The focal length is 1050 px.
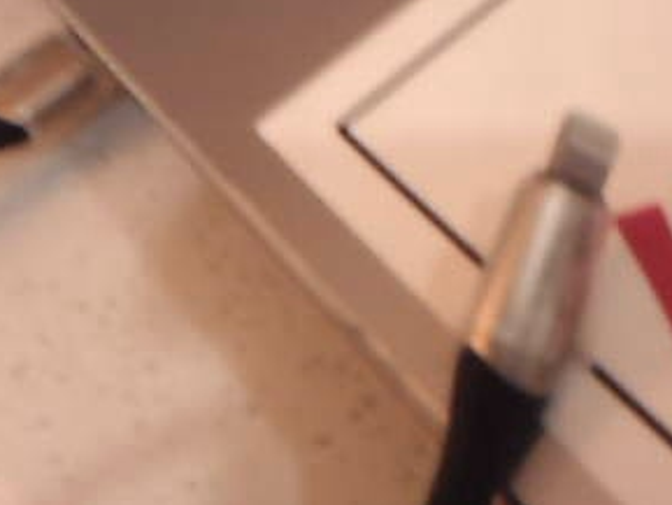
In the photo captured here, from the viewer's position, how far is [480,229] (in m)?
0.11

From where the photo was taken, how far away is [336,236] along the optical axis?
4.61 inches

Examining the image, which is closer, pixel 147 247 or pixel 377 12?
pixel 377 12

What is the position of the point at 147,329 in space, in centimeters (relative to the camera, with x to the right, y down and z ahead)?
(-2.6, 1.1, 14.6)

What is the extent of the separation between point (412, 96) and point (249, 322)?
3.9 cm

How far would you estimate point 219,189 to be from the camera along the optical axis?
0.13 metres

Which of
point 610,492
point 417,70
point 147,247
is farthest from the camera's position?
point 147,247

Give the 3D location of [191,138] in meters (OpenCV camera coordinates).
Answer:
(-0.018, -0.014, 0.133)

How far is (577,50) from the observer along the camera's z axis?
0.393 feet

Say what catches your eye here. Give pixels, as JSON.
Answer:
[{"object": "charging cable", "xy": [545, 259]}]

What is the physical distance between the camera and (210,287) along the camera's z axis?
14.7 centimetres

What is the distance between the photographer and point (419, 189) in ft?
0.38

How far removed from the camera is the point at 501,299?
0.10m

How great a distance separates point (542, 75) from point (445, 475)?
0.05 meters

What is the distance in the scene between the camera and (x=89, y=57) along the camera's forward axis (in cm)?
16.2

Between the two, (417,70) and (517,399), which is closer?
(517,399)

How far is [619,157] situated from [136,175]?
8.0 centimetres
